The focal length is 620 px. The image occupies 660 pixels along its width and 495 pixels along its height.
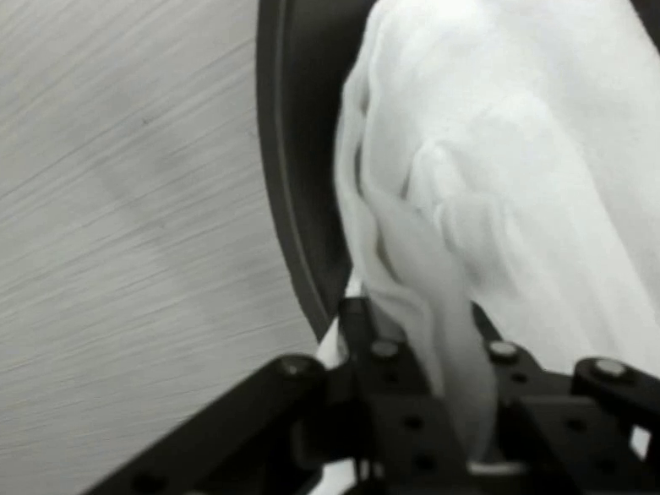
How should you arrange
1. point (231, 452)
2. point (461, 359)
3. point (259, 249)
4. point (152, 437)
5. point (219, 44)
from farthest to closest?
point (152, 437) > point (259, 249) > point (219, 44) > point (461, 359) > point (231, 452)

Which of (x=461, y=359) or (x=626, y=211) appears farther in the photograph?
(x=626, y=211)

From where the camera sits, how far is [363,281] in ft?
0.51

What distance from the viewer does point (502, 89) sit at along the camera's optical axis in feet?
0.56

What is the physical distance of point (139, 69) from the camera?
0.719 feet

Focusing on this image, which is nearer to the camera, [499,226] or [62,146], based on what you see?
[499,226]

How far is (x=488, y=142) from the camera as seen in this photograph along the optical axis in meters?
0.17

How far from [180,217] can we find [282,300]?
0.05 metres

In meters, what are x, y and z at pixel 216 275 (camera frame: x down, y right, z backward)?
(0.012, -0.048, -0.260)

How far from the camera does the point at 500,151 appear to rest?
174 millimetres

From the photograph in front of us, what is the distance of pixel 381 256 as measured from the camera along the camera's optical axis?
0.15 metres

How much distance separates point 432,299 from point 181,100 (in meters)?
0.13

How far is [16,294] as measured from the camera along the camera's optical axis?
306 millimetres

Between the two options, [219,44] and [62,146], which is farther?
[62,146]

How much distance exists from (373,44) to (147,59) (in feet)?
0.31

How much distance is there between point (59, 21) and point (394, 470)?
201 millimetres

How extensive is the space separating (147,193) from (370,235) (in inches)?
4.95

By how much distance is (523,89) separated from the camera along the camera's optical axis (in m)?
0.17

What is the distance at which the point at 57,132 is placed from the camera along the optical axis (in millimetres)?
243

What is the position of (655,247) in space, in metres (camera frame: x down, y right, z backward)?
(0.000, 0.091, -0.181)

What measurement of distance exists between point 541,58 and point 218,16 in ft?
0.33

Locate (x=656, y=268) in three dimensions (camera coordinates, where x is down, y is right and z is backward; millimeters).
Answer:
(6, 92, -183)

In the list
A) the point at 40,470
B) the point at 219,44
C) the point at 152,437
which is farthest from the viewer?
the point at 40,470
